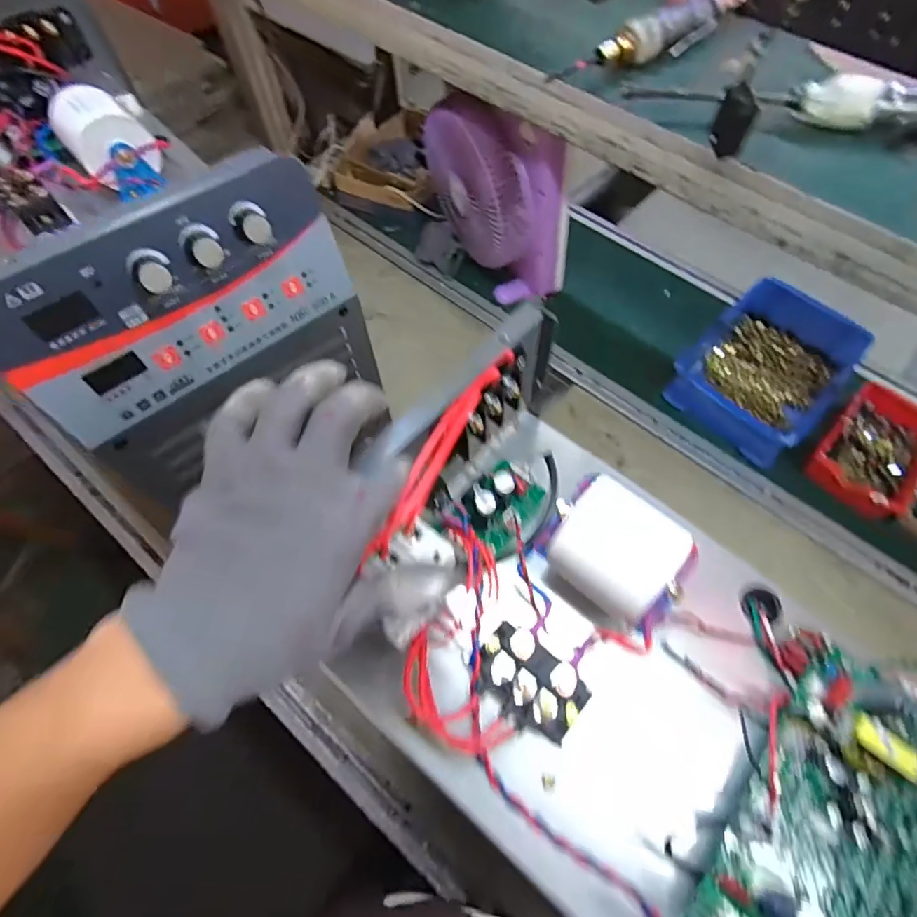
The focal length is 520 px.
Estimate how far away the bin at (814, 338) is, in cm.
84.2
